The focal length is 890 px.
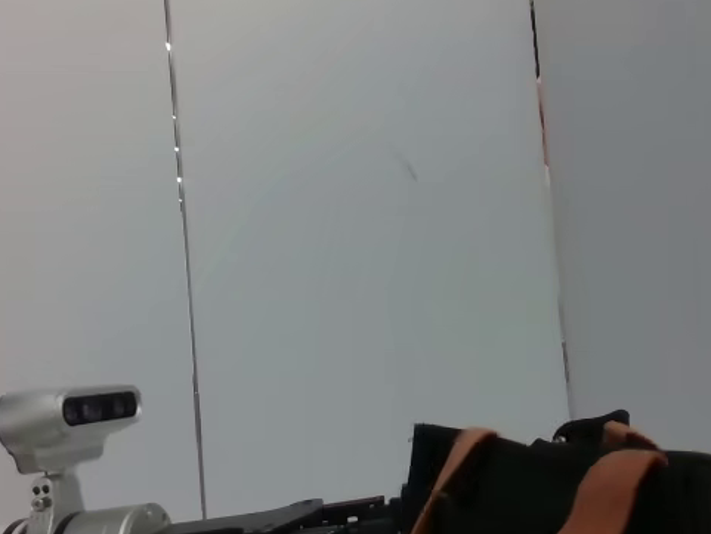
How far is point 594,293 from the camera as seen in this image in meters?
0.885

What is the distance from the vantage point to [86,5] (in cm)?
81.9

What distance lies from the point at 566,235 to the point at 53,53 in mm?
519

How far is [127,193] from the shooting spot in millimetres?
817

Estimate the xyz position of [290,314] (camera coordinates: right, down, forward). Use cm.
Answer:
(-6.2, 4.5, 85.3)

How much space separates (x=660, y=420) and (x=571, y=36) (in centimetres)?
38.6

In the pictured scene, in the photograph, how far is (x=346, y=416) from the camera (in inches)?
33.99

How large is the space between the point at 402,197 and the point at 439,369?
17.7cm

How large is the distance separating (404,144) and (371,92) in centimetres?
6.0

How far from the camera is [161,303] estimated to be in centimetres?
81.8

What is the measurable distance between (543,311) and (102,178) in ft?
1.495

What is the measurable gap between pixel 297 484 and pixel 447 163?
1.151 ft

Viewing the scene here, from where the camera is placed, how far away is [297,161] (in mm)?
867

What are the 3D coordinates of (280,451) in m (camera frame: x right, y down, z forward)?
(-0.070, 0.173, 0.842)

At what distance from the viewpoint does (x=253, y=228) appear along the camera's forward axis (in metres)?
0.849

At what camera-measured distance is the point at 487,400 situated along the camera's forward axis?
90.8 centimetres

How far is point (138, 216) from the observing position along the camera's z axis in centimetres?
81.8

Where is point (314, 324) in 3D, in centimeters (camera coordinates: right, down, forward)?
(-4.0, 5.5, 85.9)
